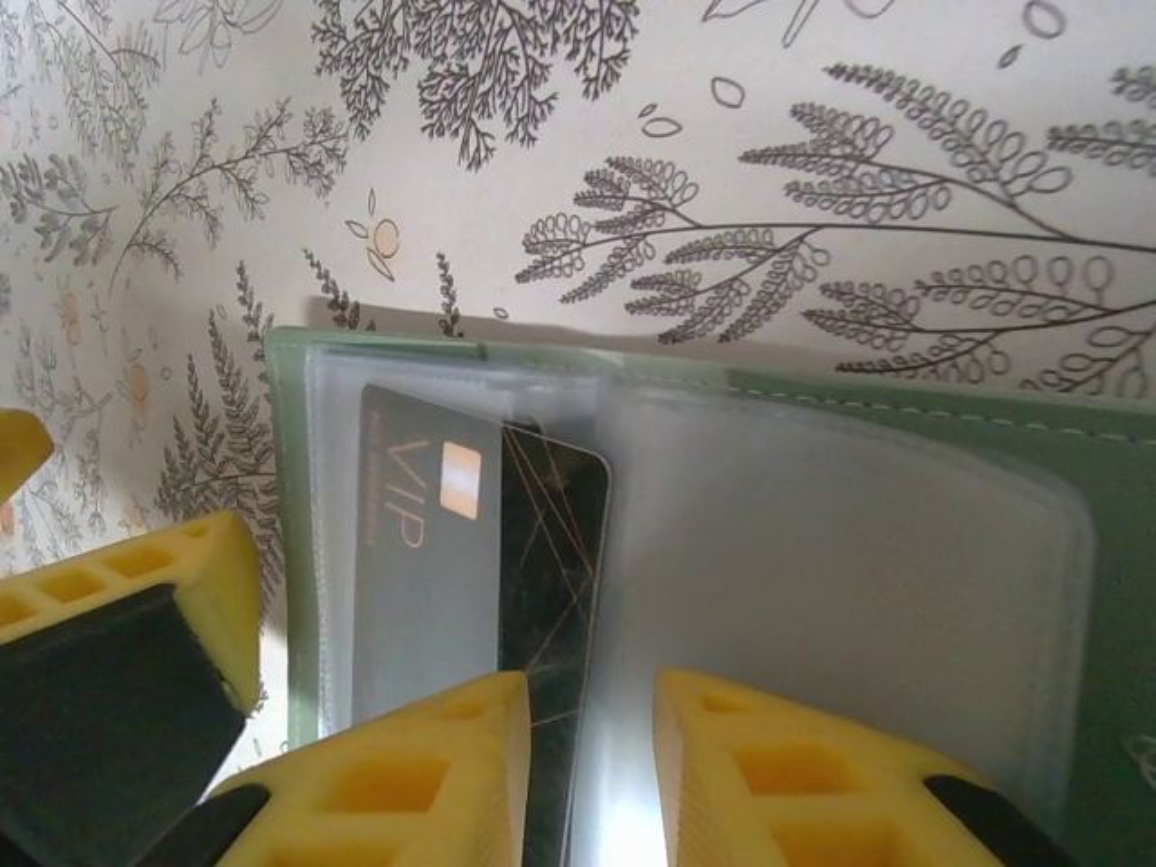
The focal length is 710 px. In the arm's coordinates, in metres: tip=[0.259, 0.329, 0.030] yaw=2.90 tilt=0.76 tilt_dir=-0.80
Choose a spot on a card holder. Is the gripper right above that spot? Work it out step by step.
Card holder: pixel (880, 577)
Spot straight below the gripper: (638, 675)
Error right in the image ~ 0.033 m
Error up in the image ~ 0.020 m
Image right, in the arm's axes = (cos(yaw), sin(yaw)) = (cos(2.90), sin(2.90)) = (-0.971, 0.239)
Image up, in the arm's axes = (-sin(yaw), cos(yaw)) = (-0.239, -0.971)
Move = error right * image right + error up * image up = 0.033 * (-0.971, 0.239) + 0.020 * (-0.239, -0.971) = (-0.037, -0.012) m
Goal = tip + move = (0.259, 0.329) + (-0.037, -0.012) = (0.222, 0.317) m
Length of the move = sqrt((-0.037)**2 + (-0.012)**2) = 0.039 m
Lined up (within 0.02 m)? 0.039 >= 0.02, so no
